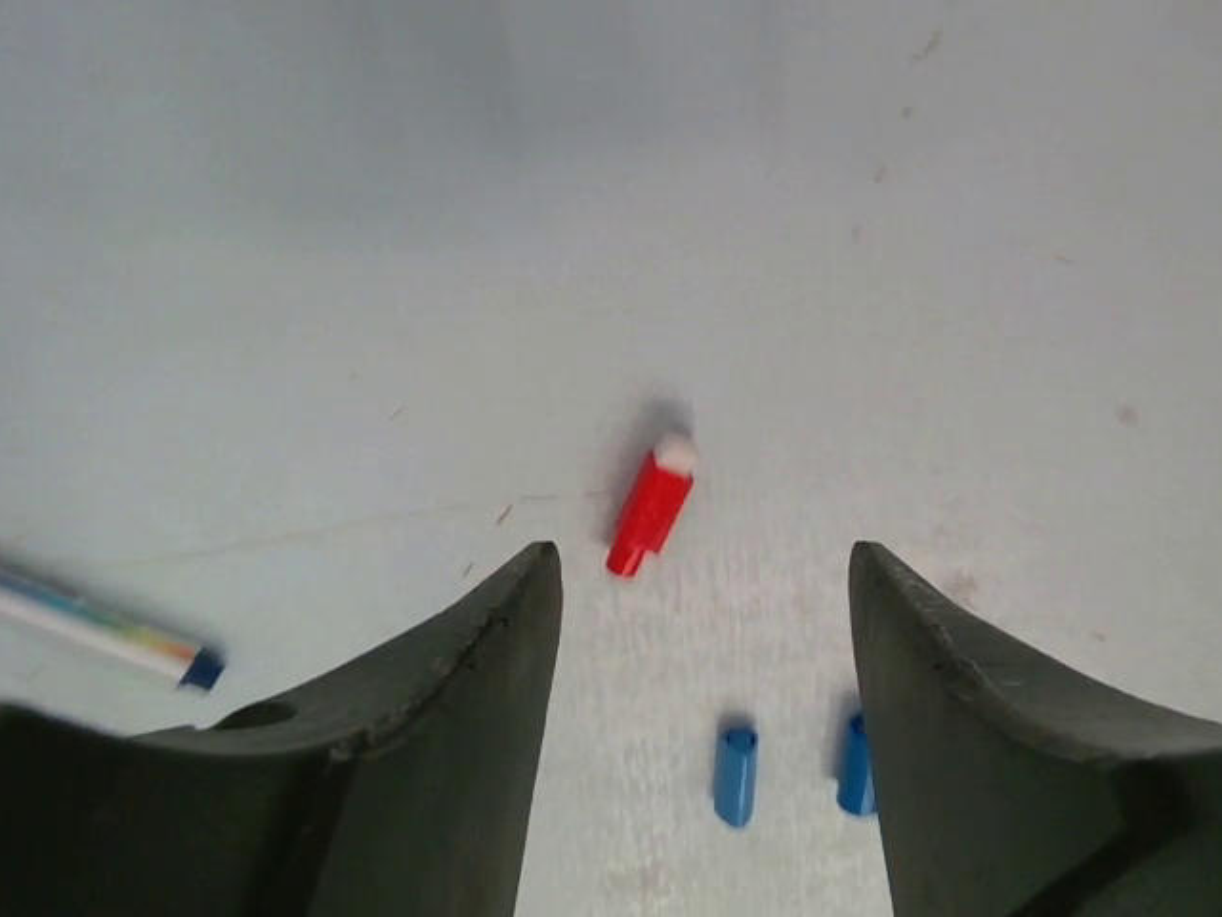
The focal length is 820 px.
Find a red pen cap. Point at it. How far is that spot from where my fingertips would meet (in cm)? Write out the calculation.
Where the fingertips would meet: pixel (706, 558), depth ≈ 14.9 cm
Red pen cap: pixel (650, 507), depth ≈ 21.1 cm
Forward = object depth − fingertip depth = 21.1 − 14.9 = 6.2 cm
Right of the fingertips ≈ -1.5 cm
Down from the fingertips ≈ -0.6 cm
Distance = √(forward² + right² + down²) = √(6.2² + (-1.5)² + (-0.6)²) = 6.4 cm
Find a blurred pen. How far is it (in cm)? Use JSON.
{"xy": [58, 608], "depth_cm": 20.0}
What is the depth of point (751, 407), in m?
0.22
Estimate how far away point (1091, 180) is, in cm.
21.1
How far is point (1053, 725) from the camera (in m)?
0.07
